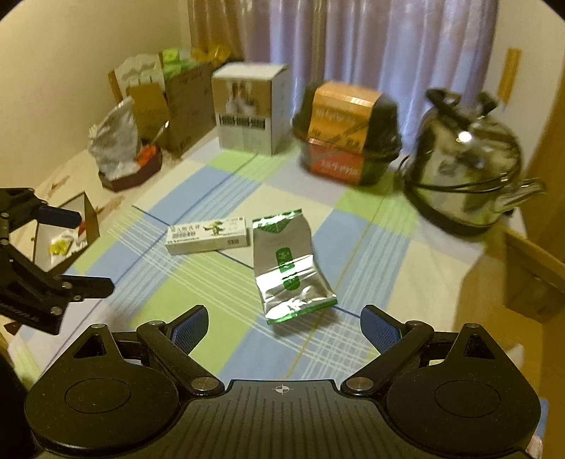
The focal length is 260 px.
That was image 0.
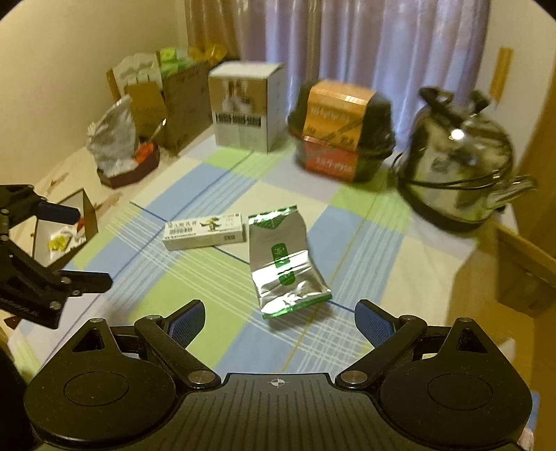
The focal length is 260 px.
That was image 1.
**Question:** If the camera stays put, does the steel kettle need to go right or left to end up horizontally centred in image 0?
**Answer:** left

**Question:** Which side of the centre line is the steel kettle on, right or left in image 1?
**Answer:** right

